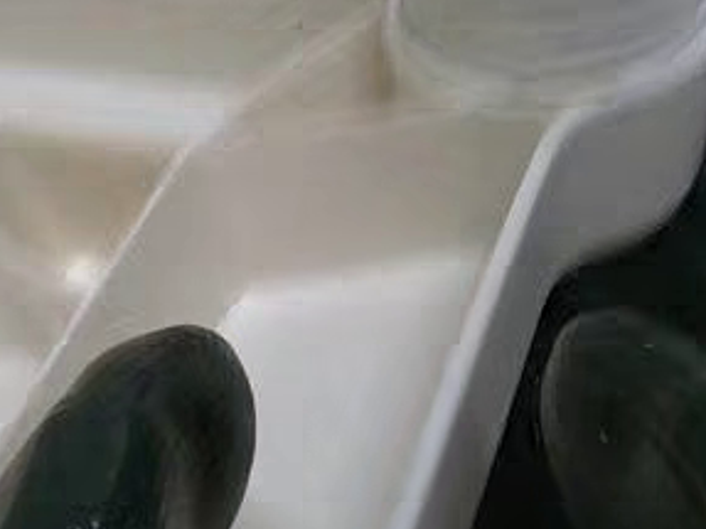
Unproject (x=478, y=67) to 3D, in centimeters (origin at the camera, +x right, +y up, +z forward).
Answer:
(2.0, 3.2, 16.8)

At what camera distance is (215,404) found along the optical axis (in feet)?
0.29

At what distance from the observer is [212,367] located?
0.09 meters

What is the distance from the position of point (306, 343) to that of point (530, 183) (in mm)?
46

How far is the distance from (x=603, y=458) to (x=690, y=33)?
10.5 cm

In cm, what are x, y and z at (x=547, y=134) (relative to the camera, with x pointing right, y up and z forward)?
(3.0, 2.0, 15.9)

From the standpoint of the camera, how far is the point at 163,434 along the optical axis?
0.08 meters

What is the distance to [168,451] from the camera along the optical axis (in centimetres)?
7.5

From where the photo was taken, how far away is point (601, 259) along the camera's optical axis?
177 mm

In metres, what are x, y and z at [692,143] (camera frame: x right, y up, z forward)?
(0.059, 0.021, 0.179)

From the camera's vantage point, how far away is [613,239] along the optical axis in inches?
6.99

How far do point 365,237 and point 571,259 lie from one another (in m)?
0.04

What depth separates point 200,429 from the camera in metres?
0.08

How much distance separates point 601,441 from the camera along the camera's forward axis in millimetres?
88

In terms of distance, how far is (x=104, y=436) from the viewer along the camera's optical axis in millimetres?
71
